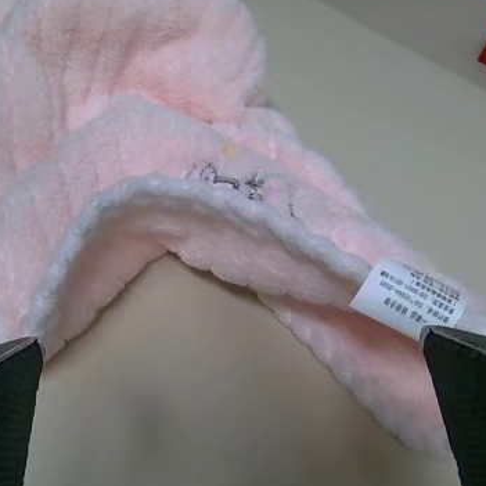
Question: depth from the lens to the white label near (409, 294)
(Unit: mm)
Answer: I'd say 141mm.

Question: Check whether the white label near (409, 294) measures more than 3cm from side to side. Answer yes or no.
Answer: No

